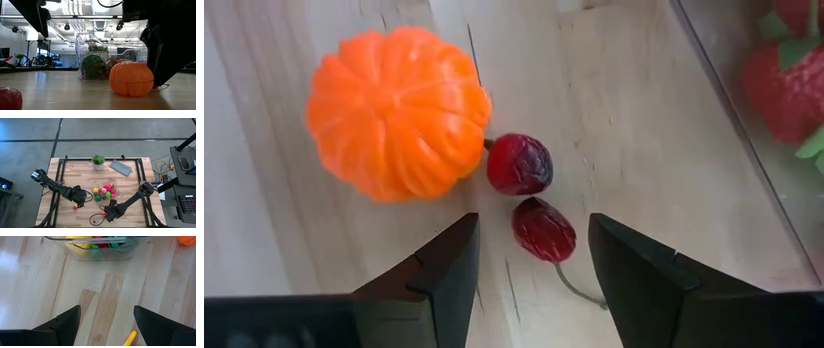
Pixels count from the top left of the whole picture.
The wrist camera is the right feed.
Please find the distance between the orange pumpkin at pixel (399, 111) and the gripper's fingertips. Measure in inches. Roughly is fine. Reply in plain English. -> 2 in, roughly.
